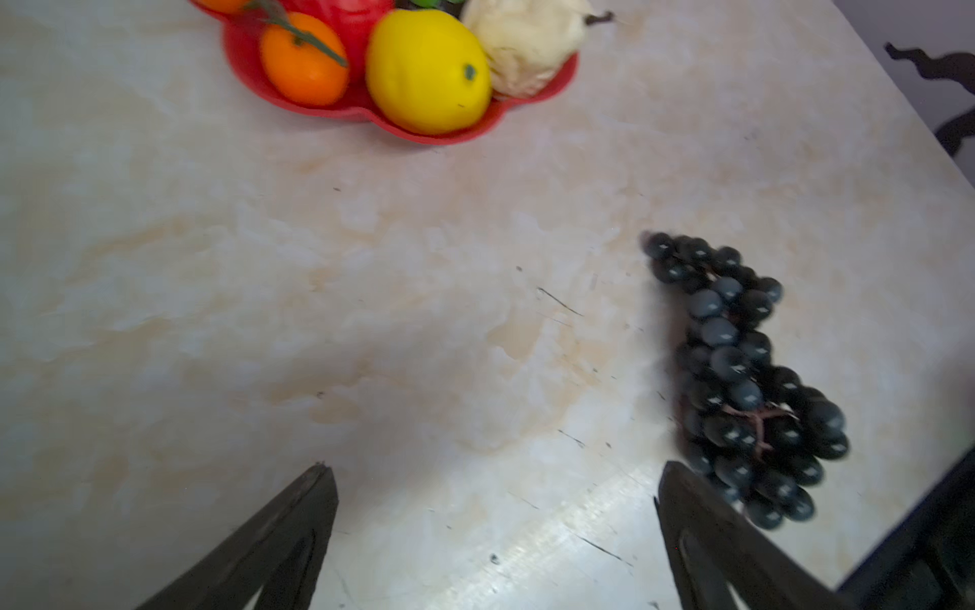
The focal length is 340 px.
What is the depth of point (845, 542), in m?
0.228
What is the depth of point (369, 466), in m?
0.183
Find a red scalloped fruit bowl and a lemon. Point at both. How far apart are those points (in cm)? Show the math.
Red scalloped fruit bowl: at (241, 26), depth ≈ 18.9 cm
Lemon: at (428, 77), depth ≈ 17.8 cm
Offset in the image plane ≈ 11.1 cm
Depth offset = 18.9 - 17.8 = 1.1 cm
Total distance = sqrt(offset in the image plane^2 + depth offset^2) = sqrt(11.1^2 + 1.1^2) = 11.2 cm
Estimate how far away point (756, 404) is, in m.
0.193
